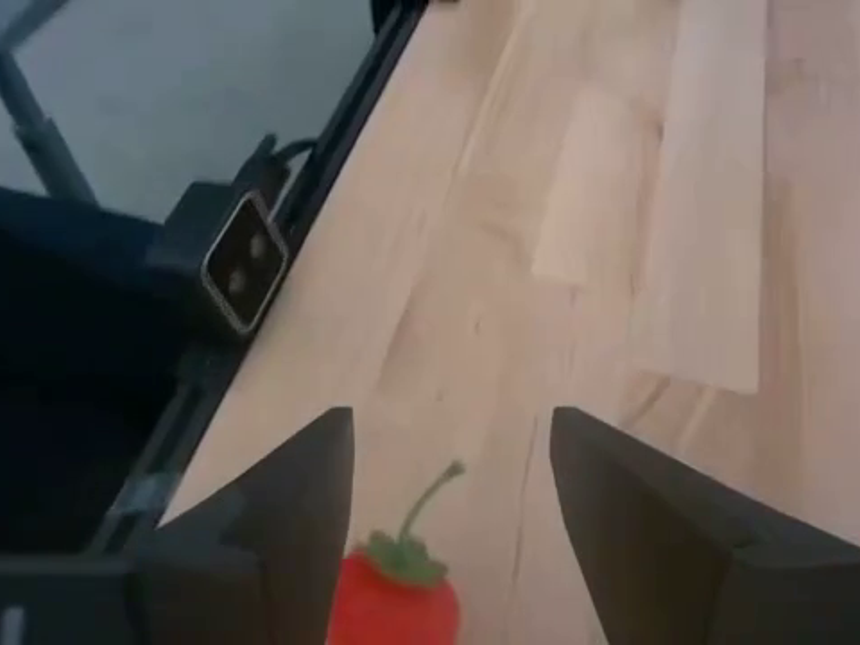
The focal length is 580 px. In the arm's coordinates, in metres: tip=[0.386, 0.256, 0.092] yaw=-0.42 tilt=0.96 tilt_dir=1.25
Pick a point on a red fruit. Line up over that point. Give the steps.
Red fruit: pixel (396, 601)
Where the gripper would land: (477, 550)
Offset right in the image ≈ -0.021 m
Offset up in the image ≈ -0.020 m
Image right, in the arm's axes = (cos(yaw), sin(yaw)) = (cos(-0.42), sin(-0.42)) = (0.913, -0.408)
Image up, in the arm's axes = (-sin(yaw), cos(yaw)) = (0.408, 0.913)
Move = offset right × image right + offset up × image up = -0.021 × (0.913, -0.408) + (-0.020) × (0.408, 0.913) = (-0.027, -0.010) m
Goal = tip + move = (0.386, 0.256) + (-0.027, -0.010) = (0.359, 0.246) m
Distance to move = √((-0.027)² + (-0.010)²) = 0.029 m
Already lined up (within 0.02 m)? 0.029 ≥ 0.02, so no
